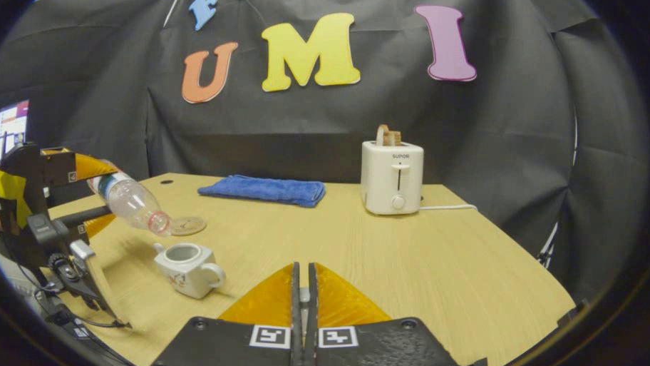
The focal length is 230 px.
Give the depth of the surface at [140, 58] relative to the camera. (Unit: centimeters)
approximately 75.5cm
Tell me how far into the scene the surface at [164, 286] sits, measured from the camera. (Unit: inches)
approximately 8.5in
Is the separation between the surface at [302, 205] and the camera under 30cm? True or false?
false
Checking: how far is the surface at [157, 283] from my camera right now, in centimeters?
approximately 21.7cm
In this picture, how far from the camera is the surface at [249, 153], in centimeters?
approximately 80.2cm
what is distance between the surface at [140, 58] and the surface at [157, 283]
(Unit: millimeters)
approximately 1337mm
